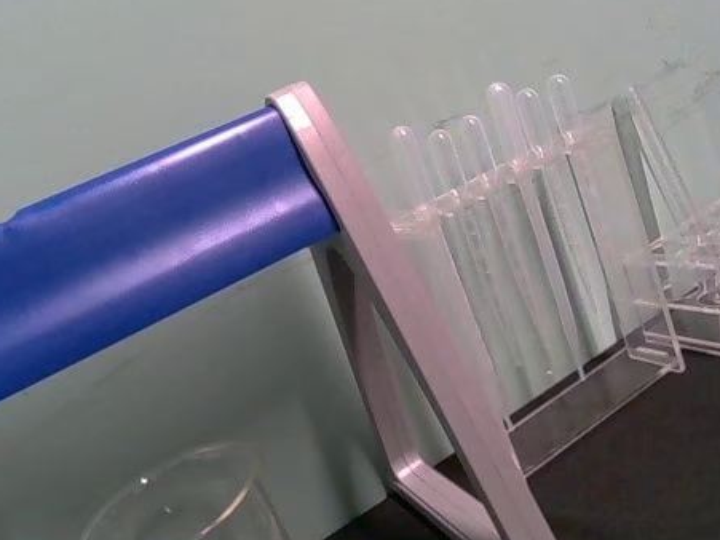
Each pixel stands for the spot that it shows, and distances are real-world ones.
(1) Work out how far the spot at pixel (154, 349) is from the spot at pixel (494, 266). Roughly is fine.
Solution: Best guess: 10 inches.
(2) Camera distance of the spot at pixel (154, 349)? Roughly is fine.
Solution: 16 inches or so.
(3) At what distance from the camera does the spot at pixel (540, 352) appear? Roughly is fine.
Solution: Its depth is about 19 inches.
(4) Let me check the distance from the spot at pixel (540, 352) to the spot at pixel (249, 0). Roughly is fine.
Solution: Best guess: 13 inches.
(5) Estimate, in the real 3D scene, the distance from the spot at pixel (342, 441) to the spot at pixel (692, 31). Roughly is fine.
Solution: Roughly 19 inches.
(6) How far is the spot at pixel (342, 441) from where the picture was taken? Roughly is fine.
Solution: That's 18 inches.
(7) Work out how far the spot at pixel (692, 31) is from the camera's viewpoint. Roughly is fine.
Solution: Roughly 23 inches from the viewpoint.
